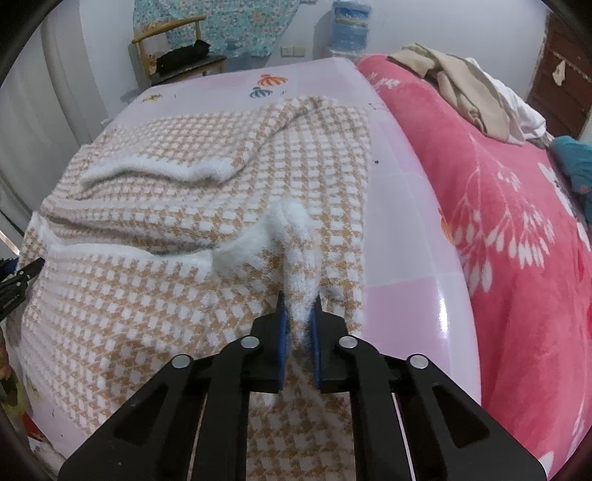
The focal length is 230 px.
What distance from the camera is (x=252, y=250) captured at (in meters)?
0.123

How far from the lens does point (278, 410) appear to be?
9.5 centimetres

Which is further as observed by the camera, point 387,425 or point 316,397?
point 316,397

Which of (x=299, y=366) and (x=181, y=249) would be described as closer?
(x=299, y=366)

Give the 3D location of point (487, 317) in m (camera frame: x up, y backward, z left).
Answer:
(-0.060, -0.131, -0.149)

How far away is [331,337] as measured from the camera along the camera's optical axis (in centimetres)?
7.9

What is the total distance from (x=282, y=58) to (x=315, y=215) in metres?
1.723

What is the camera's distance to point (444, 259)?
15.0cm

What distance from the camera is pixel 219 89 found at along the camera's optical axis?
35.8 cm

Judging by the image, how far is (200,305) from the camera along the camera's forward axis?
0.125 m

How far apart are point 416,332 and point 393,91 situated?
0.370 metres

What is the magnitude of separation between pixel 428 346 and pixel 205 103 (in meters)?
0.452

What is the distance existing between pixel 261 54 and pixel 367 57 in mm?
1220

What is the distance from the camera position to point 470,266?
0.521ft

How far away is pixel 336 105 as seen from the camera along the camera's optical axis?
20.7 centimetres

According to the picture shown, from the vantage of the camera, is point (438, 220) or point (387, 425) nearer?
point (387, 425)

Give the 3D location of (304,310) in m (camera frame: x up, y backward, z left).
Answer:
(-0.030, -0.099, -0.001)
